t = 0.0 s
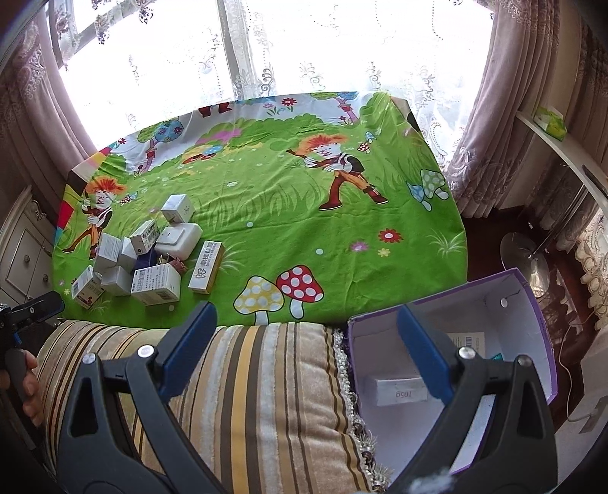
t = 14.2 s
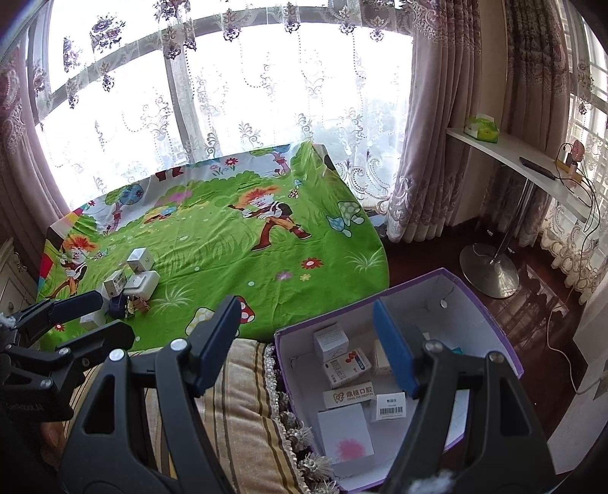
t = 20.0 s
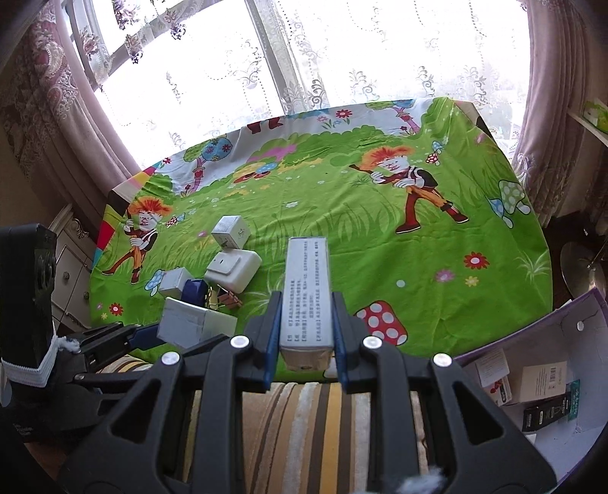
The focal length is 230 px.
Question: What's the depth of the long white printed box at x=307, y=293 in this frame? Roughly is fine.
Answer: 108 millimetres

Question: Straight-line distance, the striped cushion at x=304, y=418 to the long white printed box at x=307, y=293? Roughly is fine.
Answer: 106 millimetres

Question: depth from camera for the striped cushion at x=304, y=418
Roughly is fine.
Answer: 130 millimetres

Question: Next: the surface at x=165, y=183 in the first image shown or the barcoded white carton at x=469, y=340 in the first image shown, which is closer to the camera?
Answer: the barcoded white carton at x=469, y=340 in the first image shown

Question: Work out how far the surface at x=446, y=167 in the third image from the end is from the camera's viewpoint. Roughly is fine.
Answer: 942 millimetres

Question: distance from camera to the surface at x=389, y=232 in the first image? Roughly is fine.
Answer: 331 millimetres

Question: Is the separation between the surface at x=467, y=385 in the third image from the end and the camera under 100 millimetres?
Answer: yes

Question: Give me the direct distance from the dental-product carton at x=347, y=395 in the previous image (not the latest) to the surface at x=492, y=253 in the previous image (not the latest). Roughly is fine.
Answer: 1342 millimetres

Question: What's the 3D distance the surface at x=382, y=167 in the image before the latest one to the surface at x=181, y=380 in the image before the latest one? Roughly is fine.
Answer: 1141 millimetres

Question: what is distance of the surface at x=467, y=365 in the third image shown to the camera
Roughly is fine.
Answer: 173 millimetres

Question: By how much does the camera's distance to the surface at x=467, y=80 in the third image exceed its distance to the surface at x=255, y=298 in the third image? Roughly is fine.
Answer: 210 millimetres

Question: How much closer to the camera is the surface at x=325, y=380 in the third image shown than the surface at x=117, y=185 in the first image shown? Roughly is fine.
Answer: 281 millimetres

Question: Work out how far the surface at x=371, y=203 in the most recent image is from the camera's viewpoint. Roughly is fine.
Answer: 357 millimetres

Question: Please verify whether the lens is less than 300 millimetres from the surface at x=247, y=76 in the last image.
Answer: no

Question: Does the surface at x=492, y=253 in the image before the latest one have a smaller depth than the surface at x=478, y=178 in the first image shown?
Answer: no

